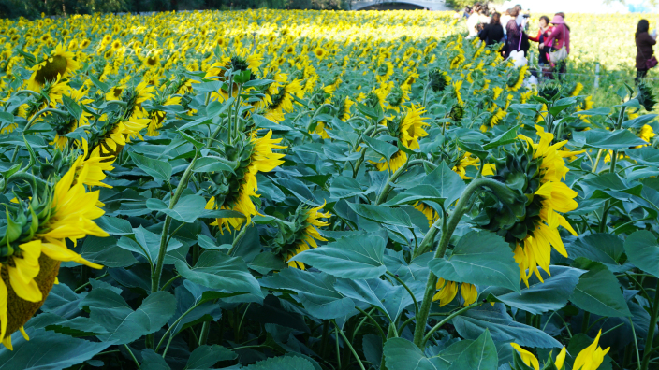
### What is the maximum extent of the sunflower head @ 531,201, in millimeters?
about 213 millimeters

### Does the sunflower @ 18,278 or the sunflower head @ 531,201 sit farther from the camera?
the sunflower head

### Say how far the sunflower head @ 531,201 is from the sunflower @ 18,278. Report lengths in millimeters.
about 665 millimeters

